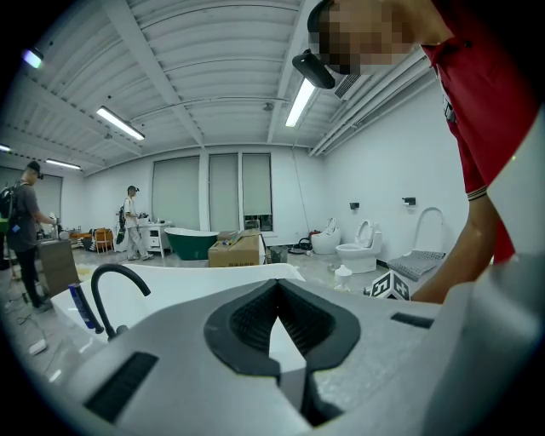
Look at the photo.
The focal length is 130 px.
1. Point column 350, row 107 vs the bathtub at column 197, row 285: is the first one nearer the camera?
no
